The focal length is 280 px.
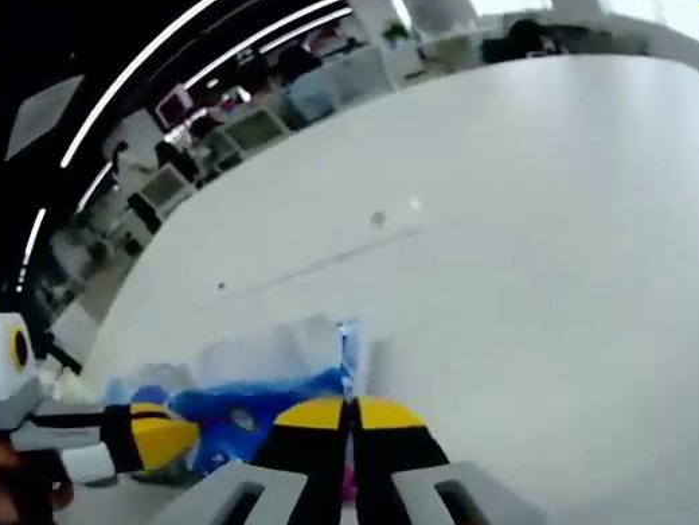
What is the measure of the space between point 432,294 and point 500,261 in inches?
2.16

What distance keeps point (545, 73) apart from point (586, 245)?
22.04 inches

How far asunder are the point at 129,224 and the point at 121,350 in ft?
13.292

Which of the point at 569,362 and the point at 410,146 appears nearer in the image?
the point at 569,362

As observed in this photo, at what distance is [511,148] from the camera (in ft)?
0.875

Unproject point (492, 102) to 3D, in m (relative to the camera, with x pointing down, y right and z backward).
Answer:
(-0.268, 0.239, -0.379)

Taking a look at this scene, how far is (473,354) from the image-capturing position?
0.477ft

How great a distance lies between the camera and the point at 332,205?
1.101 ft

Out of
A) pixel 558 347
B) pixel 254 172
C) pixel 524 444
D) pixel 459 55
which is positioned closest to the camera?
pixel 524 444

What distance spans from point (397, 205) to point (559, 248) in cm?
16.2

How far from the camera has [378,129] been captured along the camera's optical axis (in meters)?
0.472

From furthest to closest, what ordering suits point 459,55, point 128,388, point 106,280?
point 106,280 > point 459,55 > point 128,388

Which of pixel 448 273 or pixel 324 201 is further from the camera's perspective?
pixel 324 201

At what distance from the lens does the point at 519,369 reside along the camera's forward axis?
0.414ft

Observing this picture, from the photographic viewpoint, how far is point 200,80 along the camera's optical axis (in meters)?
3.930

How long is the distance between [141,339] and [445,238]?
427 mm

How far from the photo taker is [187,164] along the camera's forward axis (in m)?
2.285

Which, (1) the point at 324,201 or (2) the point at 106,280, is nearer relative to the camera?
(1) the point at 324,201

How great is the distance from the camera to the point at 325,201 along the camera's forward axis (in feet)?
1.156

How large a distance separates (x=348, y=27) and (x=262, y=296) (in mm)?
5719

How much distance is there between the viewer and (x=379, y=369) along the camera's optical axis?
0.165 m

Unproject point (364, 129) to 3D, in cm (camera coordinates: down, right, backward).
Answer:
(-25.2, 3.0, -50.0)

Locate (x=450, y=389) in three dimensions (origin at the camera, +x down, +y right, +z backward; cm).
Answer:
(6.9, 5.6, -13.7)
